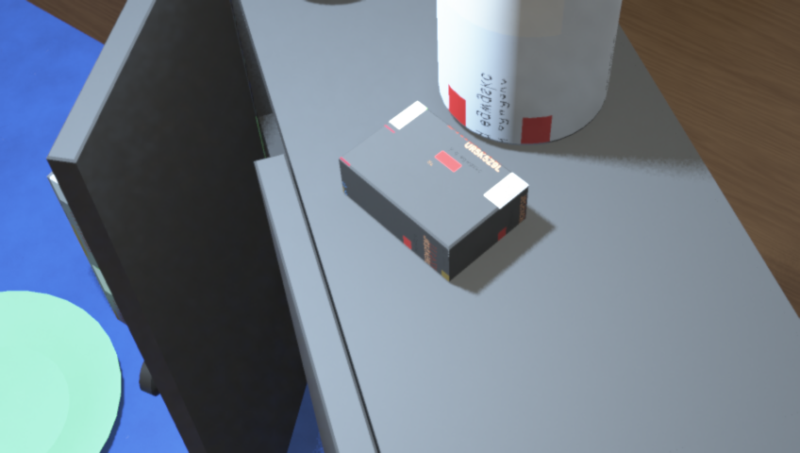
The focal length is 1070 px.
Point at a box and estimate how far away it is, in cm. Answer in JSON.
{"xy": [434, 190], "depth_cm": 41.7}
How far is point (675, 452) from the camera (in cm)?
37.3
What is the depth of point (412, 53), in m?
0.494
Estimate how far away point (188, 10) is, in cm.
56.8
